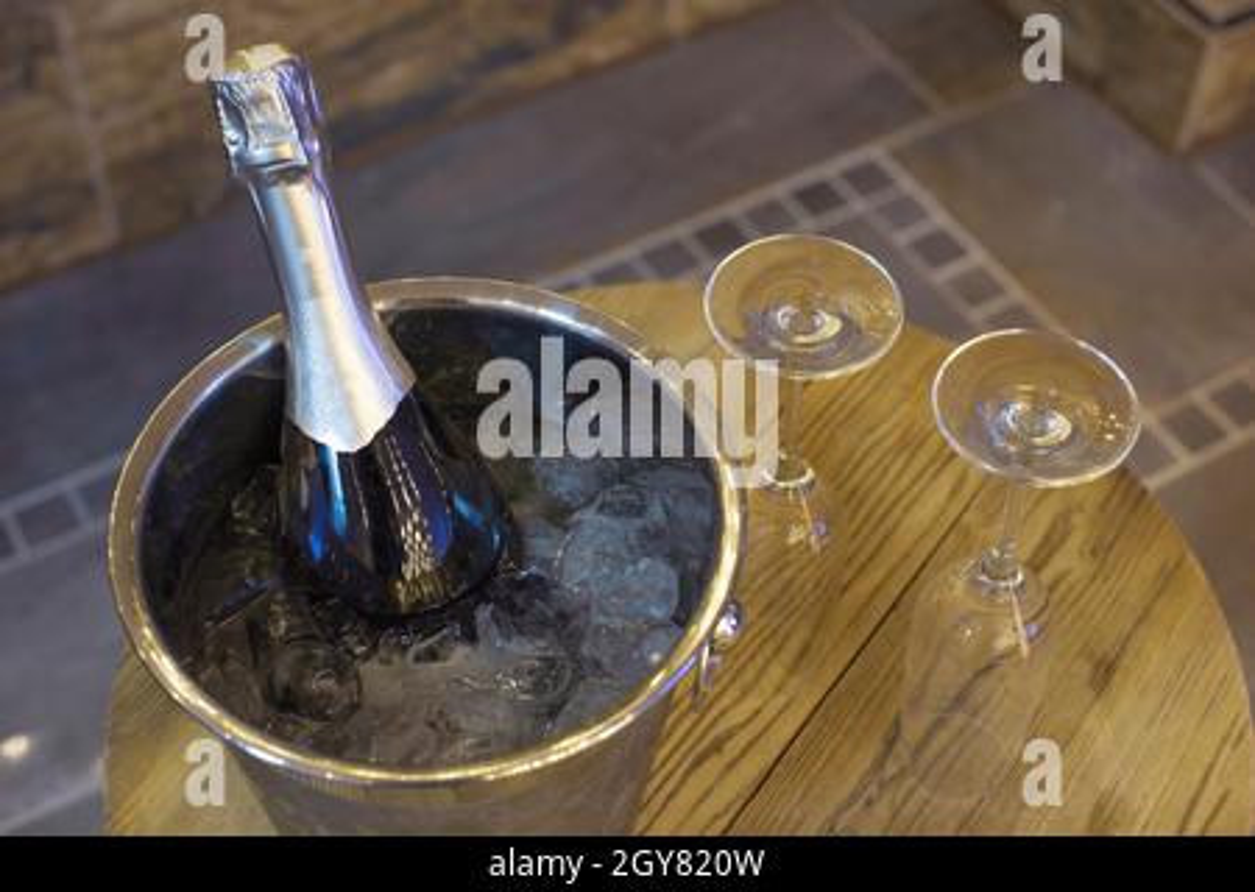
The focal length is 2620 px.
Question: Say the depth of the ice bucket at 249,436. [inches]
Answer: 33.6 in

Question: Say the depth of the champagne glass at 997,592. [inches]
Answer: 37.7 in

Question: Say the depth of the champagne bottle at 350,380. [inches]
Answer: 32.2 in

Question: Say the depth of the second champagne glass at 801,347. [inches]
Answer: 36.9 in

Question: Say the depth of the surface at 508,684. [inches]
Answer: 33.5 in

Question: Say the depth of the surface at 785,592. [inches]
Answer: 38.0 in

